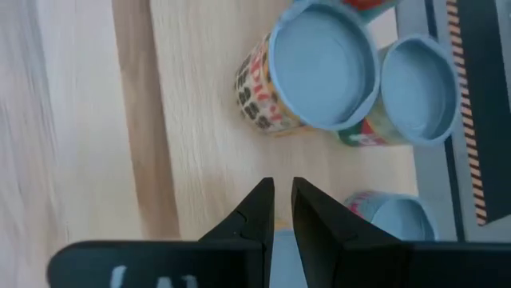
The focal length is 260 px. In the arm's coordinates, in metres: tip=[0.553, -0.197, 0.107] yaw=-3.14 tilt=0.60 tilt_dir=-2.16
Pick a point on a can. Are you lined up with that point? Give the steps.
Can: pixel (410, 118)
Where the gripper would land if lowered vertically: (243, 184)
Gap right in the picture ≈ 0.086 m
Gap up in the picture ≈ 0.039 m
Picture right, in the arm's axes = (cos(yaw), sin(yaw)) = (cos(-3.14), sin(-3.14)) = (-1.000, -0.002)
Picture up, in the arm's axes = (-sin(yaw), cos(yaw)) = (0.002, -1.000)
Move = gap right × picture right + gap up × picture up = 0.086 × (-1.000, -0.002) + 0.039 × (0.002, -1.000) = (-0.086, -0.039) m
Goal = tip + move = (0.553, -0.197) + (-0.086, -0.039) = (0.467, -0.236) m
Length of the move = √((-0.086)² + (-0.039)²) = 0.094 m
Lined up (within 0.02 m)? 0.094 ≥ 0.02, so no
